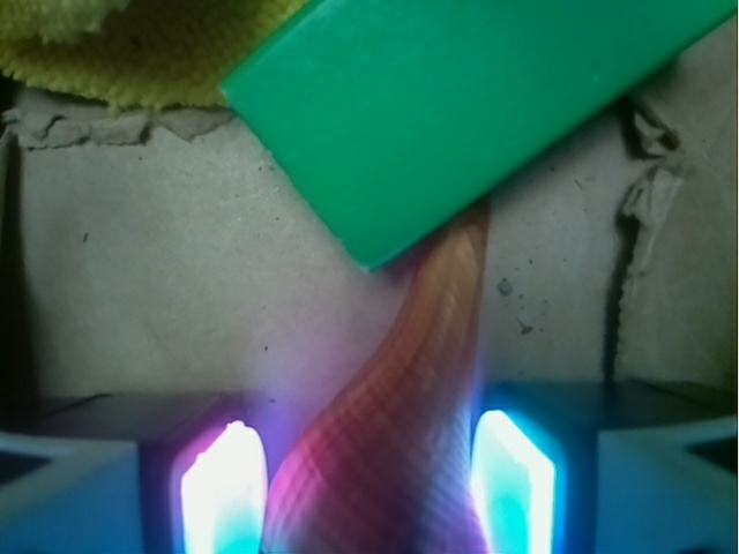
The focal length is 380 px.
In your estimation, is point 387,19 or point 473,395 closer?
point 387,19

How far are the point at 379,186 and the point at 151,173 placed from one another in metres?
0.037

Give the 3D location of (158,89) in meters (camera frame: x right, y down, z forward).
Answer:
(-0.029, -0.029, 0.054)

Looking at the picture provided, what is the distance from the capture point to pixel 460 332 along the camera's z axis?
0.192 feet

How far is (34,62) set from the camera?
51 mm

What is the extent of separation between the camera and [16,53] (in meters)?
0.049

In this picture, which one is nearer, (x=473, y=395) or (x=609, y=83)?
(x=609, y=83)

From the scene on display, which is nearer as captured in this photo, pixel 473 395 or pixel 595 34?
pixel 595 34

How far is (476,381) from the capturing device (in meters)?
0.060

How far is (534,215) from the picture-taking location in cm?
5.8

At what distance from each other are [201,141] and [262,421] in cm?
4.5

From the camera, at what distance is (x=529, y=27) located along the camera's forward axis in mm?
39

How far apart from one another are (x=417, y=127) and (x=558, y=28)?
0.019 meters

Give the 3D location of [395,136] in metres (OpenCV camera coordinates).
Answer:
(0.005, -0.017, 0.043)

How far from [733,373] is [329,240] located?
71 mm

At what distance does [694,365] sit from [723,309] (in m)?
0.010

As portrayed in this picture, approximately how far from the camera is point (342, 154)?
44 millimetres

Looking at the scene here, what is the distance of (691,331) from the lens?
0.057m

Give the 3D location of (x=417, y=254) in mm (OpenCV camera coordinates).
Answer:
(10, -4, 58)

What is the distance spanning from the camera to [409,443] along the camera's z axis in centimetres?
5.7

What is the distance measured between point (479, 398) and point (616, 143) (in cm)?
4.6
